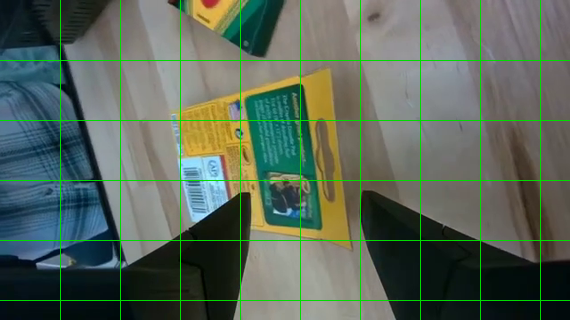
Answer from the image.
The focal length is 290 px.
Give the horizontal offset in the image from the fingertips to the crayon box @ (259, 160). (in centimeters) Left: 2.3 centimeters
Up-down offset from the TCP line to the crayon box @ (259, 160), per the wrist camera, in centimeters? Up: 0.6 centimeters
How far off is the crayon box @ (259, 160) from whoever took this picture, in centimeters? 14.1 centimeters
